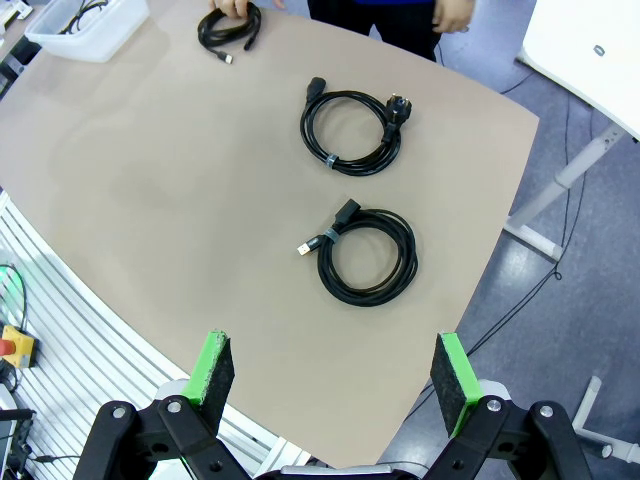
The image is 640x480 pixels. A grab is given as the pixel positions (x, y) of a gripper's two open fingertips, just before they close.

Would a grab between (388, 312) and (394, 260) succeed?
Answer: No

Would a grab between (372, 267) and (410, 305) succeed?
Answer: Yes

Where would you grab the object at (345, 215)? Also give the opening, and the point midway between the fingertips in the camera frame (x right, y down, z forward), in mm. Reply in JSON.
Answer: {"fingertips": [[387, 259], [423, 264]], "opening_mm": 46, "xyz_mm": [104, 17, 442]}

